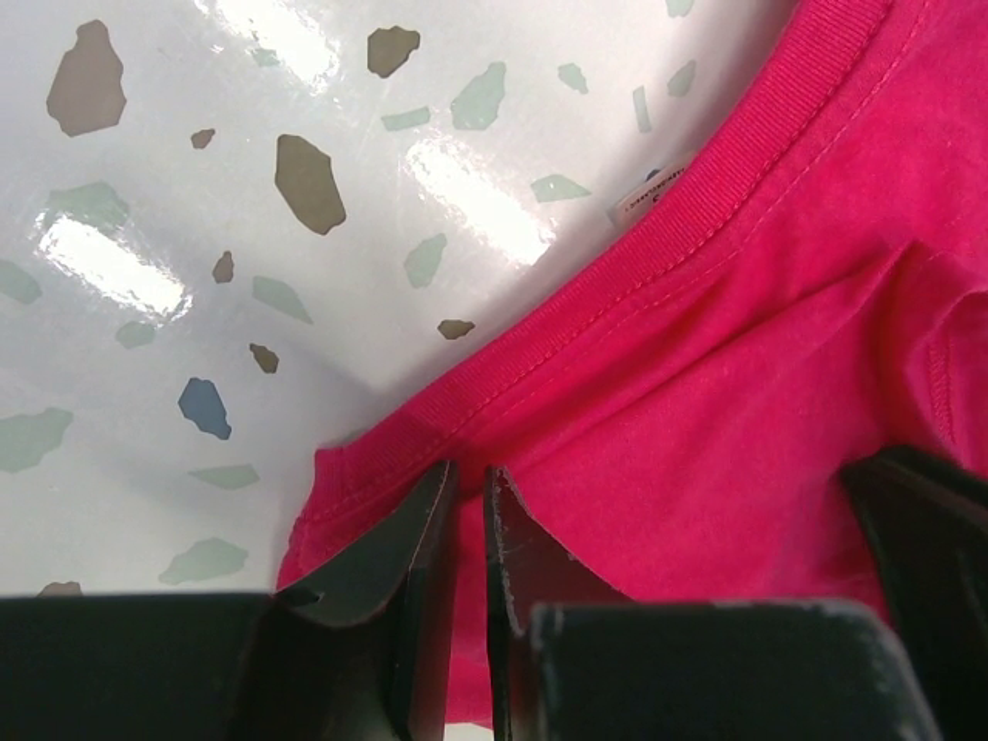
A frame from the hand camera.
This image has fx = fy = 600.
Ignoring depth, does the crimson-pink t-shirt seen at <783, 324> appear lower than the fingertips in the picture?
No.
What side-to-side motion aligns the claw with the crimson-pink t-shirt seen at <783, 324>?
8.5 centimetres to the right.
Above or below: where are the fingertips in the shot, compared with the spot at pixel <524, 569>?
Above.
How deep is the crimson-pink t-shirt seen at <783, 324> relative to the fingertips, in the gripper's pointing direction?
3.8 centimetres.
